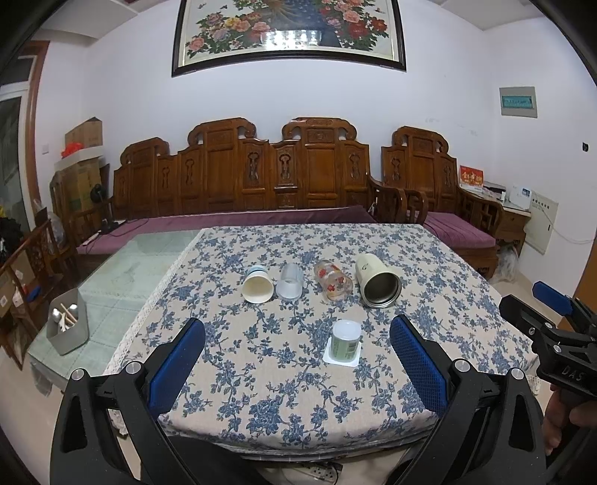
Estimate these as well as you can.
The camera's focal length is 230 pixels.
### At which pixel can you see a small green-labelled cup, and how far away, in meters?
column 345, row 341, 0.34 m

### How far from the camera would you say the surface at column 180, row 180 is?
1.49 m.

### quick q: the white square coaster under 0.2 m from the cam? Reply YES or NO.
NO

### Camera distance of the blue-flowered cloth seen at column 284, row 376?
It's roughly 0.34 m from the lens.

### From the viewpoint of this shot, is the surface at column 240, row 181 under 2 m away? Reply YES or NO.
YES

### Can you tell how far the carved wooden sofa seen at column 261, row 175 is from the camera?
Estimated at 1.51 m.

